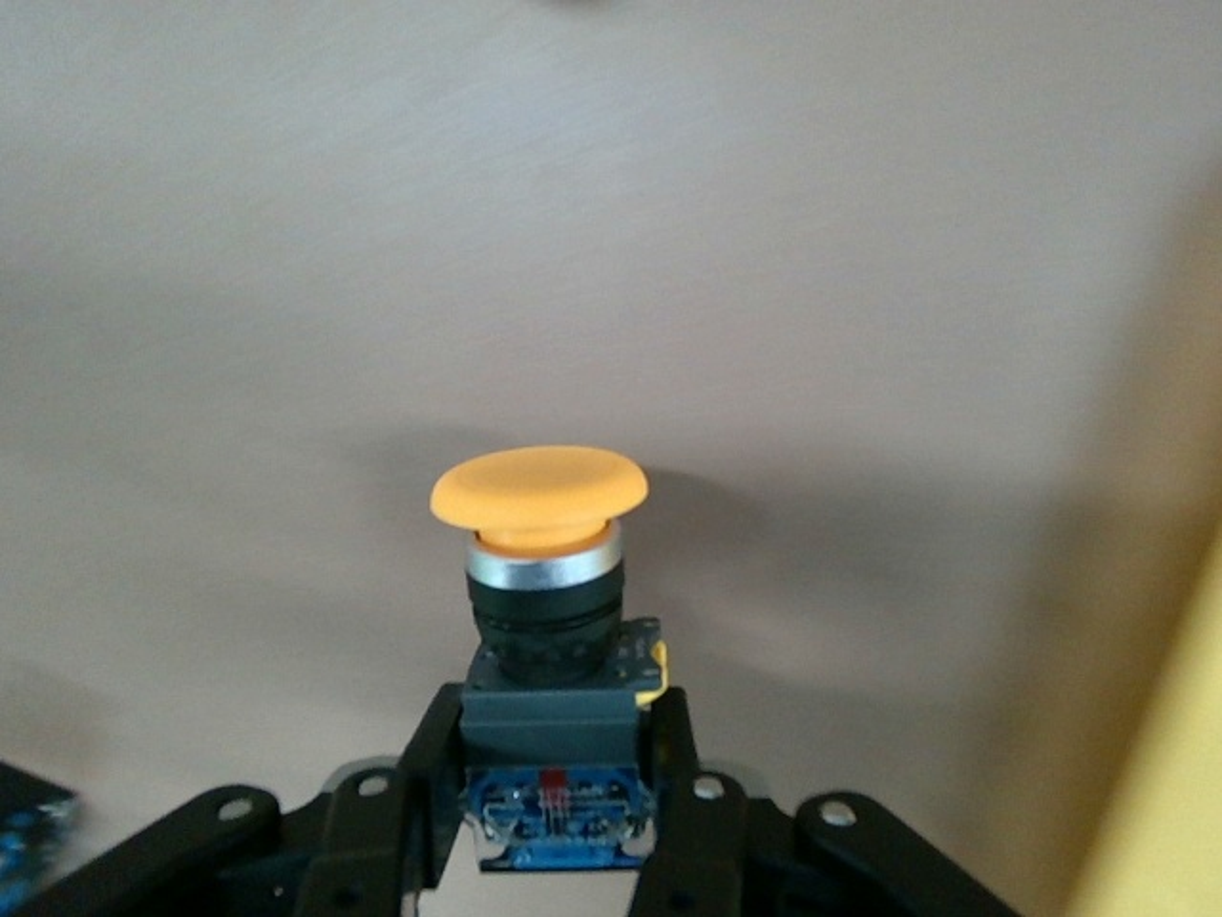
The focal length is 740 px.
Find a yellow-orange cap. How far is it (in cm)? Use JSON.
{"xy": [539, 490], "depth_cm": 13.4}
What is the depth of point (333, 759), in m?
0.208
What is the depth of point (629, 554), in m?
0.191
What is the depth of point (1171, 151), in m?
0.166
